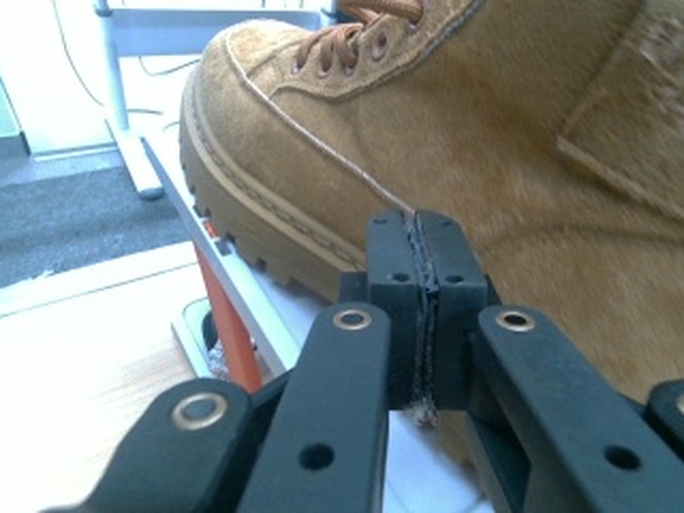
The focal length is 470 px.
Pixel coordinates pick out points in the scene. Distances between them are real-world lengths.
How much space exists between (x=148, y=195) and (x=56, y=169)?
28.7 cm

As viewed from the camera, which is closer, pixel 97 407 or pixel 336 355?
pixel 336 355

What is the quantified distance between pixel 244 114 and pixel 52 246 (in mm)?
1227

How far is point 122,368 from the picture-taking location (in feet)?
1.117

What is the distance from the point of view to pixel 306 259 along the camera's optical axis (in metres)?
0.173

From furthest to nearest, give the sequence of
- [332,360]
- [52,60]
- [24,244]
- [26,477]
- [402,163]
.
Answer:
1. [52,60]
2. [24,244]
3. [26,477]
4. [402,163]
5. [332,360]

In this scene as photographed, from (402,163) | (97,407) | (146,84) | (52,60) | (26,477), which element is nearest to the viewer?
(402,163)

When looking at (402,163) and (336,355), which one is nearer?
(336,355)

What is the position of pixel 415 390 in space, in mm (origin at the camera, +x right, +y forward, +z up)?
(14, 89, -26)

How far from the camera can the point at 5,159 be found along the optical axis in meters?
1.403

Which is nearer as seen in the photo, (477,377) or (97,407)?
(477,377)

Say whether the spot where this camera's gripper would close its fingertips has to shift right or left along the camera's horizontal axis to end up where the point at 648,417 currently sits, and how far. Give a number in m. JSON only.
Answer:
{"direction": "right", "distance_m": 0.027}

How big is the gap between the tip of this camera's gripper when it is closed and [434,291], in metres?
0.025

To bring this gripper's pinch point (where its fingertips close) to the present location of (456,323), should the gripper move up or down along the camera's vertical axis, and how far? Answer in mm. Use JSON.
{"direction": "down", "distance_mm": 17}

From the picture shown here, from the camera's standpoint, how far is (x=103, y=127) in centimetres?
160.3

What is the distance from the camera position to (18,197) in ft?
4.300

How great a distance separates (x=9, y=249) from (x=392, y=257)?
53.65 inches

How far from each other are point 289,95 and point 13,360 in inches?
11.31

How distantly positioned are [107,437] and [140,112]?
5.320 feet

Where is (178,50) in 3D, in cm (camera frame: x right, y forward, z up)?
(-51.7, 151.6, 65.8)

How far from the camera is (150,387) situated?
33.3 centimetres

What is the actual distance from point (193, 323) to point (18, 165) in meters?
1.351

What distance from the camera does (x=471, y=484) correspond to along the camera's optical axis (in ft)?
0.483

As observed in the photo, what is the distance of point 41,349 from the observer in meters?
0.342

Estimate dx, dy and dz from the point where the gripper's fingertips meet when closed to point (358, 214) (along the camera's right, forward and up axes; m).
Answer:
(-0.007, 0.054, 0.010)

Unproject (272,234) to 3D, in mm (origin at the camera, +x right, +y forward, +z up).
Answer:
(-26, 181, 9)

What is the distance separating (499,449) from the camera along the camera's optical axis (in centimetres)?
7.2
